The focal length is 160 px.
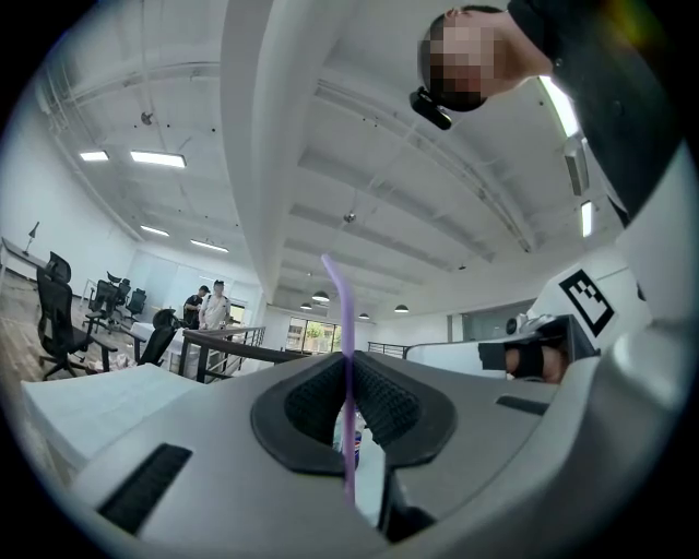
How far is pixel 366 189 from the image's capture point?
8.727 ft

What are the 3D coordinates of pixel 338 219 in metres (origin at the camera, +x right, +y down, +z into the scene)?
(-0.255, -1.372, 3.959)

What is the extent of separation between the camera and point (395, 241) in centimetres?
453.1

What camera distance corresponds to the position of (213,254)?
177.39 inches

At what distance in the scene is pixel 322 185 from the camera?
2.980 m

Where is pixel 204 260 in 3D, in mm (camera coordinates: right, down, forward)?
(-4694, -480, 4371)

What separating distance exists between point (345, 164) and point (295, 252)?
3509mm

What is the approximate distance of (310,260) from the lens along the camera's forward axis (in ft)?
18.734

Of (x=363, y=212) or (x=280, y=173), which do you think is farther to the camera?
(x=363, y=212)

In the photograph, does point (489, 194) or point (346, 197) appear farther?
point (346, 197)

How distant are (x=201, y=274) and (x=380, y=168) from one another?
5939 mm

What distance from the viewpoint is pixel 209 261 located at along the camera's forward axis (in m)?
4.429

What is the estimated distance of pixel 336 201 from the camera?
11.018ft

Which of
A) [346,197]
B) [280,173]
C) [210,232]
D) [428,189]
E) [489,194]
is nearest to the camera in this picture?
[280,173]

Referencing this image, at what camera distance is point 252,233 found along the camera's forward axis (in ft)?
5.855

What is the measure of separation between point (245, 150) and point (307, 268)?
18.418 feet

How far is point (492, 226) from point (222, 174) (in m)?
6.109

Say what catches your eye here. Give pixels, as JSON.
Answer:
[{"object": "straw", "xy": [347, 326]}]
